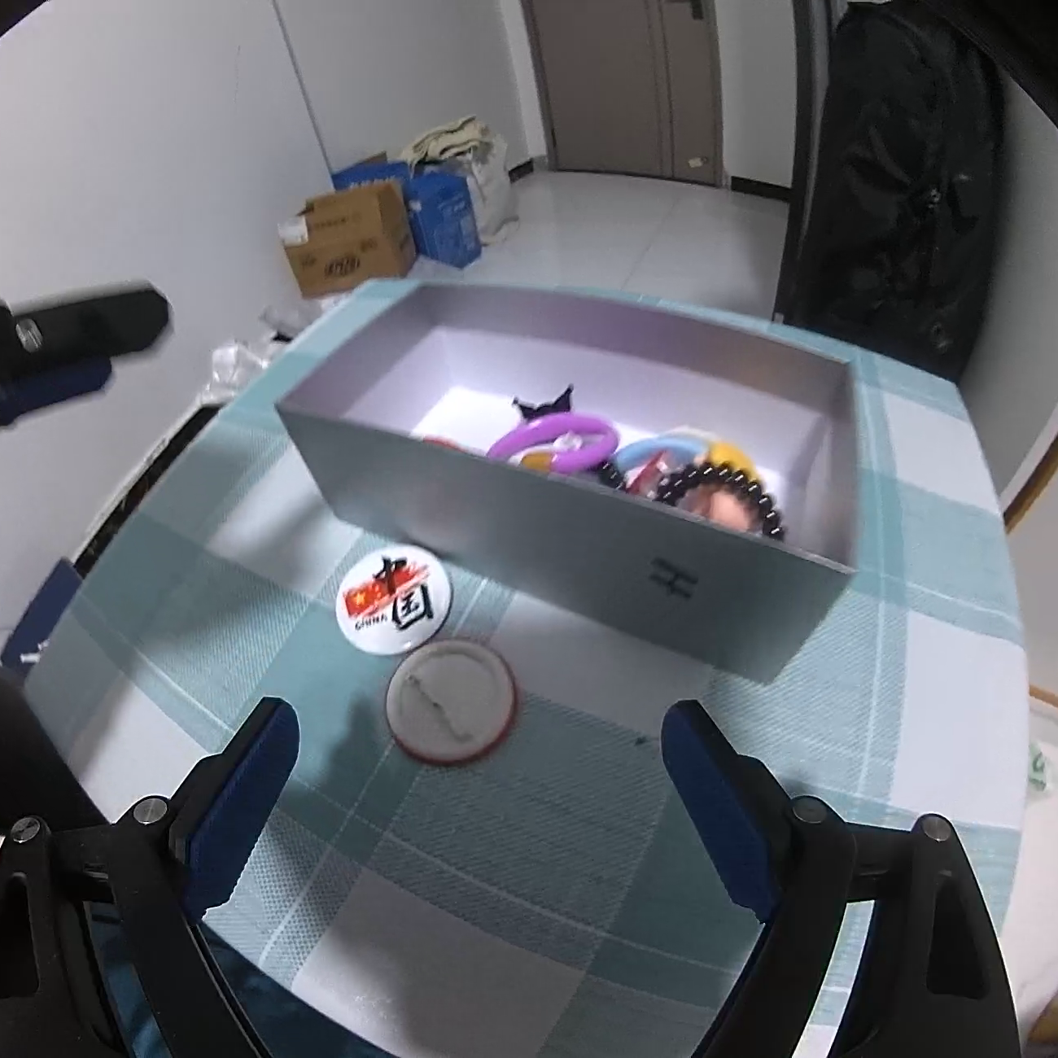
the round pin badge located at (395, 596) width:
1.7 in
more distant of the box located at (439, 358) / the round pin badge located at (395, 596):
the box
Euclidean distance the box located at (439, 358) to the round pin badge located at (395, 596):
4.9 in
